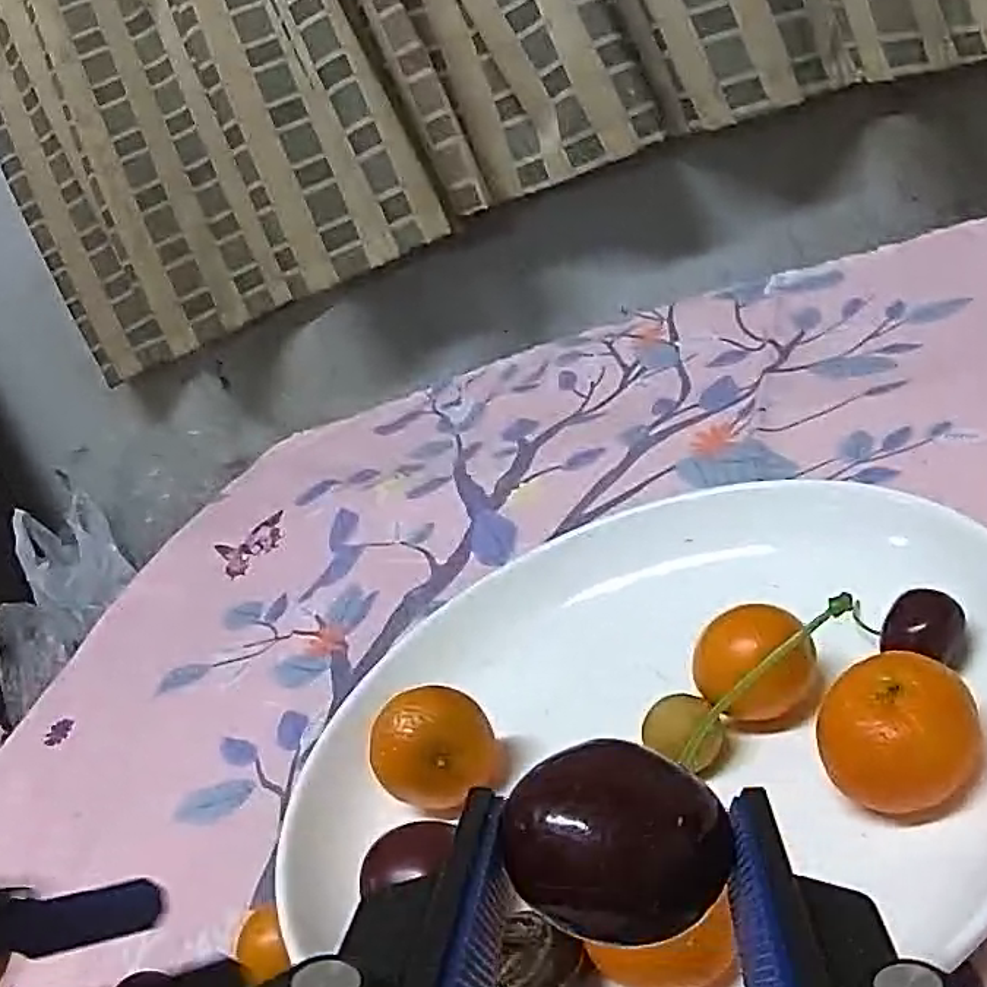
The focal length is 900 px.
Pushing the dark purple fruit located at <617, 842> to the white plate located at <569, 638> moves it, in depth from the camera, farther
The answer for where the white plate located at <569, 638> is vertically in the image relative to the dark purple fruit located at <617, 842> is up.
